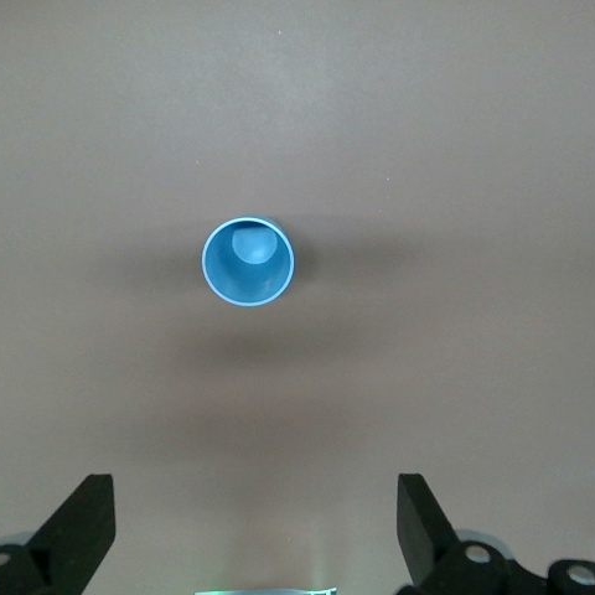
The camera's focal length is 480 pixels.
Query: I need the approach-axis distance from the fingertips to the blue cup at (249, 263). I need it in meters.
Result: 0.361
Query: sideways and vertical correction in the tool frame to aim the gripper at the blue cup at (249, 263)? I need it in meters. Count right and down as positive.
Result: [-0.031, -0.073]
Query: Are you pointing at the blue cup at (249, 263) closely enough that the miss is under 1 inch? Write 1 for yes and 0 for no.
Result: 0
